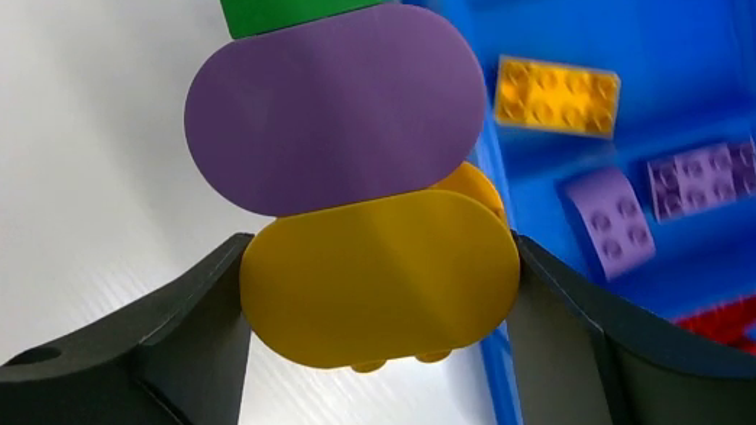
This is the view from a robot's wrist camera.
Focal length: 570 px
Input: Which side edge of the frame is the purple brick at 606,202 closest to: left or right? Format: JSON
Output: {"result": "right"}
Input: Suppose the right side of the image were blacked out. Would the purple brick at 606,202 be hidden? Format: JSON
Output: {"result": "yes"}
